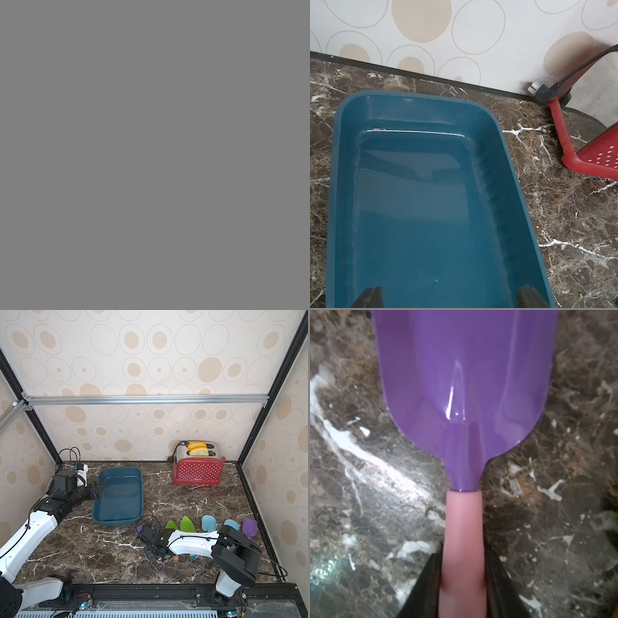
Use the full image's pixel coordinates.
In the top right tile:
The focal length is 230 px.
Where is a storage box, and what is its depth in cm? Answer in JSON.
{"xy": [425, 212], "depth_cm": 34.5}
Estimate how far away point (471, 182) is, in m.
0.393
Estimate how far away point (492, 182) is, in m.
0.383
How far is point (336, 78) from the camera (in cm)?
40.3
